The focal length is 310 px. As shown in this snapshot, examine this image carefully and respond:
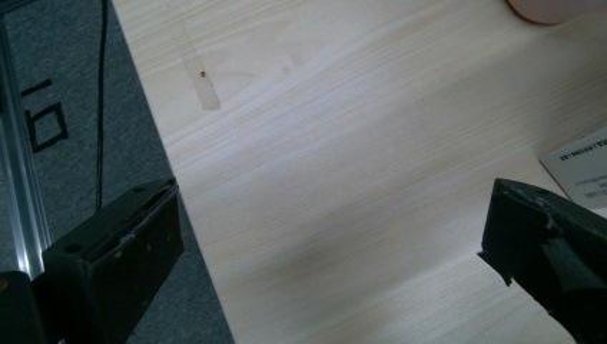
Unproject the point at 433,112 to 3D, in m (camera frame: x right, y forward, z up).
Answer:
(0.065, 0.156, 0.030)

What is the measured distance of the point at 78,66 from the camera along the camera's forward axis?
36.59 inches

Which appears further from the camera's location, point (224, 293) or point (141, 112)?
point (141, 112)

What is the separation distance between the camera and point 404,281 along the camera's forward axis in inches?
5.55

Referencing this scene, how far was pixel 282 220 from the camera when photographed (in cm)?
15.2

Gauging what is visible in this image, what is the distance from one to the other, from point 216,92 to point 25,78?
114.0 cm

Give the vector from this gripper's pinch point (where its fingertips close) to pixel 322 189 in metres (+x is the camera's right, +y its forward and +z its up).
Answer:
(0.000, 0.040, -0.001)

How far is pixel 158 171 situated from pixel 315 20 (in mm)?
780

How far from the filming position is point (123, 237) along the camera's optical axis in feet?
0.214

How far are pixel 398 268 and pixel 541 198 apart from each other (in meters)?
0.079

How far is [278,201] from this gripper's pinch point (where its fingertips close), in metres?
0.047

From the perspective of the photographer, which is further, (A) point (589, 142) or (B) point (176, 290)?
(B) point (176, 290)

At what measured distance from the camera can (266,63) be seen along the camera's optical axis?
170 millimetres

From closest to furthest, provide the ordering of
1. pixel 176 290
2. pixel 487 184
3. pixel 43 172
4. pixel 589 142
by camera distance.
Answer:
pixel 589 142 → pixel 487 184 → pixel 176 290 → pixel 43 172

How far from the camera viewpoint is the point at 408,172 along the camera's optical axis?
0.495 ft

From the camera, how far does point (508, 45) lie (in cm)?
15.9

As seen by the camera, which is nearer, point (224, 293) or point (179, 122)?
point (224, 293)

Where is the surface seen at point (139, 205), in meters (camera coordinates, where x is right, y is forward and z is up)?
(-0.039, 0.073, -0.008)

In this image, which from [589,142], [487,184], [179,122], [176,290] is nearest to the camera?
[589,142]

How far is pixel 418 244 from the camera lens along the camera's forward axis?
0.144m

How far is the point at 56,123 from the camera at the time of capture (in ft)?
2.945

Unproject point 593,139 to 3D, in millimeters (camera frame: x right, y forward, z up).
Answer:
(111, 118, 12)

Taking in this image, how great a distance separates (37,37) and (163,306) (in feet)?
3.018

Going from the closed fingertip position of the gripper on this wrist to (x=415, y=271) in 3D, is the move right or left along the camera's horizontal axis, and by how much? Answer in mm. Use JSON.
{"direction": "right", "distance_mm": 42}

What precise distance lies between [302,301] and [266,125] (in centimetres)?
8.8

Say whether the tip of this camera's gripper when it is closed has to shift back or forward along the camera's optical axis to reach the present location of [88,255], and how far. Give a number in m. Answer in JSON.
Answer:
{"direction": "back", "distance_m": 0.058}

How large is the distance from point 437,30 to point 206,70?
12.7cm
